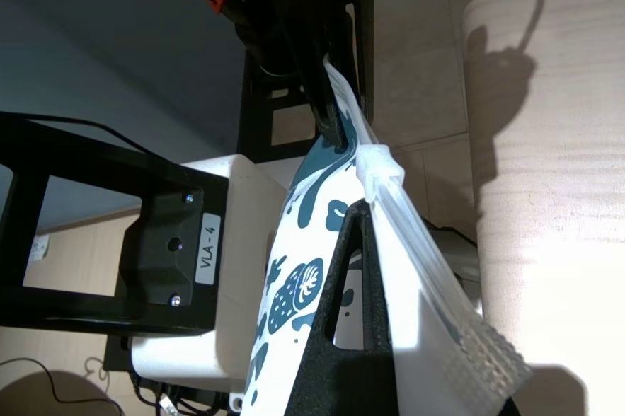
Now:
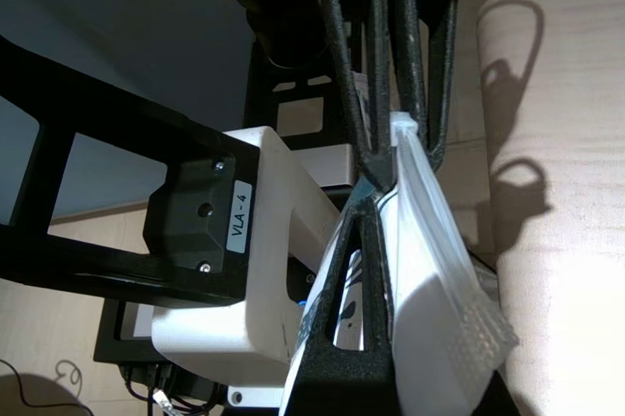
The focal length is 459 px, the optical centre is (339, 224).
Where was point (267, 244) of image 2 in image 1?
[238, 272]
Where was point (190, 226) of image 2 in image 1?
[161, 260]
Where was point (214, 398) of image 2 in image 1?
[217, 404]
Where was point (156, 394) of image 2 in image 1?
[163, 400]
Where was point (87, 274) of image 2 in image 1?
[57, 318]
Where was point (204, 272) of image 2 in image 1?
[174, 304]
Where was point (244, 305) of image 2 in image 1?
[214, 334]
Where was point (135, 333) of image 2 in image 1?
hidden
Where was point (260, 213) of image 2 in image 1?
[229, 242]
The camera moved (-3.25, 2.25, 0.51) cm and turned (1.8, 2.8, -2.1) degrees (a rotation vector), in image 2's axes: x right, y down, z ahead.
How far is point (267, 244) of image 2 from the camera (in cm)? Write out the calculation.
Same point in image 1: (238, 272)
Lens distortion: small
With the camera's turn undone = (238, 272) rotated by (-1.8, -2.8, 2.1) degrees = (212, 283)
Shift in x = 212 - 267 = -55 px
Pixels from centre = 212 - 339 = -127 px
Depth = (focal length * move right - pixels from centre * move ahead) / shift = (459 * (-3.25) - (-127) * 0.51) / (-55) = (-1491.75 - (-64.77)) / (-55) = -1426.98 / (-55) = 25.9 cm
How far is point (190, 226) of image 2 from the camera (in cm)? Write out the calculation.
Same point in image 1: (161, 260)
Lens distortion: small
With the camera's turn undone = (161, 260) rotated by (-1.8, -2.8, 2.1) degrees = (133, 268)
Shift in x = 133 - 190 = -57 px
Pixels from centre = 133 - 339 = -206 px
Depth = (focal length * move right - pixels from centre * move ahead) / shift = (459 * (-3.25) - (-206) * 0.51) / (-57) = (-1491.75 - (-105.06)) / (-57) = -1386.69 / (-57) = 24.3 cm
